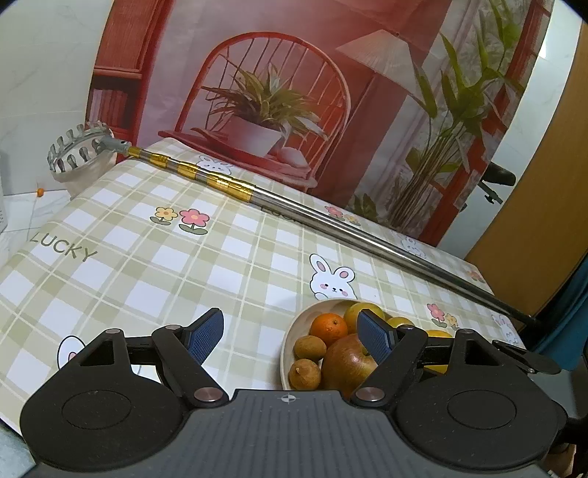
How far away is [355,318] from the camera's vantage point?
272 millimetres

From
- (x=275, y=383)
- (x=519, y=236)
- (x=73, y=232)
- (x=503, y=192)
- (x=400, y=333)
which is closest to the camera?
(x=400, y=333)

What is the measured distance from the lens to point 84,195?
29.5 centimetres

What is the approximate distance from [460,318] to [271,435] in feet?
1.67

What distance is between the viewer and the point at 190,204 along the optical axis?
37.7 centimetres

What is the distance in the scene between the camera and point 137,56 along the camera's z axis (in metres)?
0.50

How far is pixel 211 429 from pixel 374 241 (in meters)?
0.45

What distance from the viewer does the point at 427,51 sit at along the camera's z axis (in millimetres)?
525

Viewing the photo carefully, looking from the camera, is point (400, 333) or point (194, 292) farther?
point (194, 292)

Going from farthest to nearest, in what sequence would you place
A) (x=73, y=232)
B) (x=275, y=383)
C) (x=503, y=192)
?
1. (x=503, y=192)
2. (x=73, y=232)
3. (x=275, y=383)

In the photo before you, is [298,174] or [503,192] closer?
[298,174]

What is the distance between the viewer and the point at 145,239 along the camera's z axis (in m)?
0.29

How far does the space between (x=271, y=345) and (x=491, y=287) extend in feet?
2.48

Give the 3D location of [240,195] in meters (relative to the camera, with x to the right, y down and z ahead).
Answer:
(-0.079, -0.085, 0.436)

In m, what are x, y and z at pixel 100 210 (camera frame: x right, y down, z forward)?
(-0.241, -0.047, 0.288)

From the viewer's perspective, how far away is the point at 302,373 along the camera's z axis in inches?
8.37

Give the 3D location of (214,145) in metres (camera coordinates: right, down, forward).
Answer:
(-0.202, -0.276, 0.692)

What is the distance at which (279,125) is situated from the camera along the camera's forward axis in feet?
2.19

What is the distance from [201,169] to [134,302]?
272mm

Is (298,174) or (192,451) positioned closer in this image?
(192,451)

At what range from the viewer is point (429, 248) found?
2.115 ft

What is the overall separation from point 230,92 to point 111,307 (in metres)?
0.60

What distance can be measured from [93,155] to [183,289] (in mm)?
354
